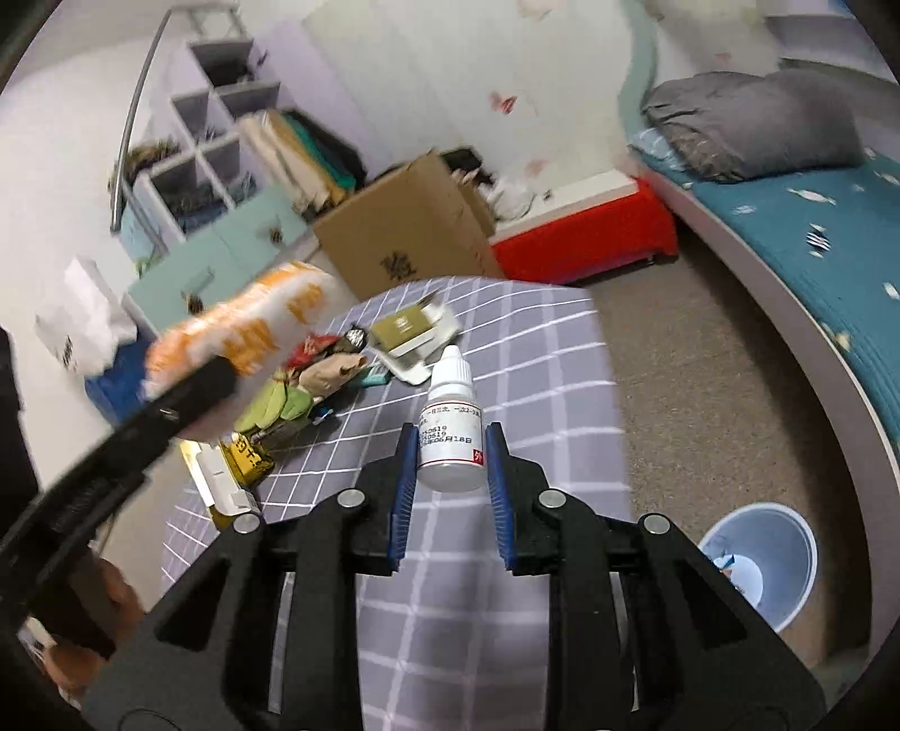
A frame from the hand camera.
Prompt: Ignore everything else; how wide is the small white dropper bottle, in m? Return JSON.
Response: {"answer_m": 0.02}

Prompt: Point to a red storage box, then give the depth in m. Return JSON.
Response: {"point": [585, 237], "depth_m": 1.30}

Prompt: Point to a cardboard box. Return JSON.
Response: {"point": [405, 237]}

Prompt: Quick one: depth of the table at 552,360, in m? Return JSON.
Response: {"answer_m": 0.23}

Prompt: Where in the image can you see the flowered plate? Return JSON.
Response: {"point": null}

